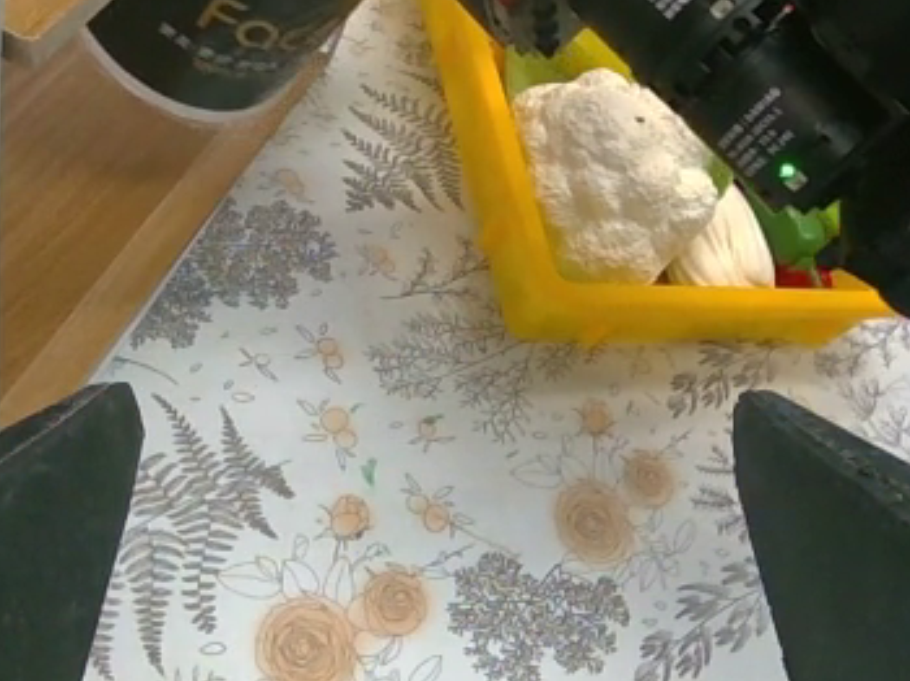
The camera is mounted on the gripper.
Would you say the black-wrapped paper towel roll is left or right of the gripper? Answer in JSON.
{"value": "left"}
Camera-to-black-wrapped paper towel roll range? Answer in centimetres. Answer in JSON.
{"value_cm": 35.5}
